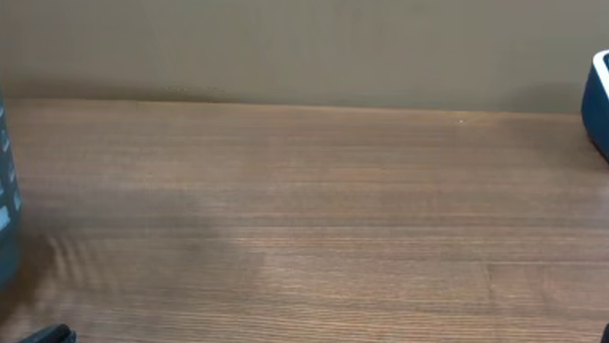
- From where this photo was taken, how far away is the spot at (571, 94)?
(a) 593 mm
(b) 339 mm
- a
- Estimate the distance between the camera and the spot at (164, 150).
(a) 129 mm
(b) 263 mm
(c) 537 mm
(d) 63 mm
- c
- how far between the spot at (164, 78) and the spot at (571, 94)
(a) 1786 mm
(b) 942 mm
(c) 262 mm
(d) 497 mm
- d
- Could you work out the distance between the spot at (116, 169) and the spot at (519, 265)?
(a) 372 mm
(b) 228 mm
(c) 607 mm
(d) 139 mm
- a
- How much further from the camera does the spot at (164, 78) appear to be than the spot at (519, 265)?
(a) 712 mm
(b) 450 mm
(c) 1127 mm
(d) 284 mm
- d
- Which one is more in the foreground, the spot at (424, 97) or the spot at (53, 186)?
(a) the spot at (53, 186)
(b) the spot at (424, 97)
- a
- How far from the camera would you say the spot at (116, 169) is?
(a) 506 mm
(b) 262 mm
- a
